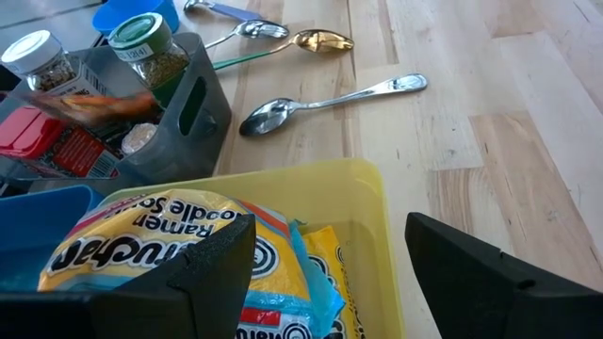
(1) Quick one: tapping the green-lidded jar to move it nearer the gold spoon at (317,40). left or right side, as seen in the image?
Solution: Left.
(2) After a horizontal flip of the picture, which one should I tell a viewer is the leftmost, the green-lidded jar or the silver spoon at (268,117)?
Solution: The silver spoon.
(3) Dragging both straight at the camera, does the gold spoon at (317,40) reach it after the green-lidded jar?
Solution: Yes.
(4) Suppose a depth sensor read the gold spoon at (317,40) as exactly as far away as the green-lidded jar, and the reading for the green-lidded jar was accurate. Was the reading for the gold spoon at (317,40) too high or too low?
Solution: Too low.
